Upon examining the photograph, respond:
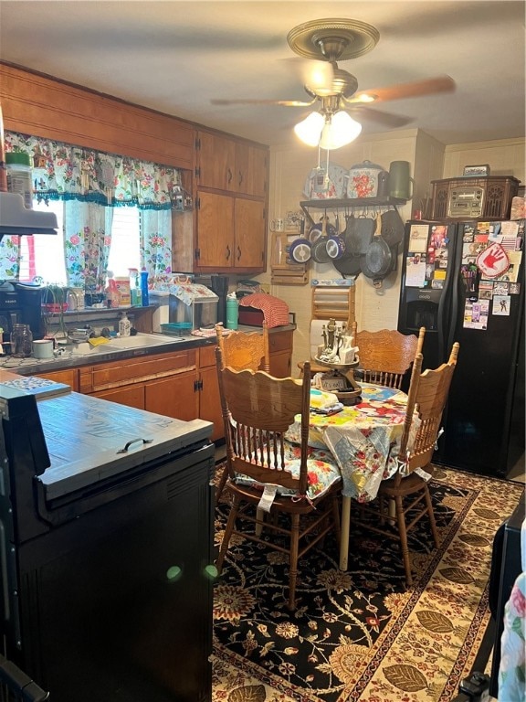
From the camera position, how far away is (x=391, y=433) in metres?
2.30

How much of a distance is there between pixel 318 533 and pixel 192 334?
1.75 m

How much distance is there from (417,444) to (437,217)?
211cm

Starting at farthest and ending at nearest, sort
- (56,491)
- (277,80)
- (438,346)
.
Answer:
1. (438,346)
2. (277,80)
3. (56,491)

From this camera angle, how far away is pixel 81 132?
10.5 ft

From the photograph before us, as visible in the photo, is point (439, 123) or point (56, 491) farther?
point (439, 123)

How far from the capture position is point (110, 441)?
140cm

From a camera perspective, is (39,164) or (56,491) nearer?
(56,491)

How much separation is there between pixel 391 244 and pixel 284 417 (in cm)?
255

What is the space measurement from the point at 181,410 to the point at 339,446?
1.63 meters

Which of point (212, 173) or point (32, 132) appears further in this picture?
point (212, 173)

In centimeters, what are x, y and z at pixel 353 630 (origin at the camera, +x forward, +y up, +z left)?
(212, -114, -37)

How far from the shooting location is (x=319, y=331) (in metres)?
4.21

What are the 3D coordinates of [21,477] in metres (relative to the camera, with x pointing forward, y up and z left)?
(1.09, -0.27, 0.51)

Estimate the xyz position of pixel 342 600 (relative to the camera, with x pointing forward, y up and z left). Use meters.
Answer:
(2.29, -1.10, -0.35)

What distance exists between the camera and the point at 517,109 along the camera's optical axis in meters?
3.37

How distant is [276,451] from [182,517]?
2.52ft

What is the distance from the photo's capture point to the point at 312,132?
8.04 ft

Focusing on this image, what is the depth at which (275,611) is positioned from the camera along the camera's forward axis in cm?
221

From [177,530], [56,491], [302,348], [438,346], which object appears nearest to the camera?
[56,491]

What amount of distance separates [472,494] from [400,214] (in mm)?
2191

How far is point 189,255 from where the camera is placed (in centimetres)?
406

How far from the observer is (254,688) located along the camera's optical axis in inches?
72.1
